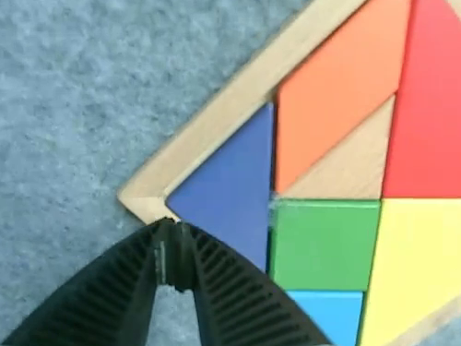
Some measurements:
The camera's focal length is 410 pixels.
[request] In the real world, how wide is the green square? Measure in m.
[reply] About 0.034 meters, judging by the image.
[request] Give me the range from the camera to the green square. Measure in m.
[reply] 0.140 meters from the camera.
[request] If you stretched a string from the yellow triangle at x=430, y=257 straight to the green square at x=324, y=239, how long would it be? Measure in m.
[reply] Roughly 0.038 meters in a straight line.
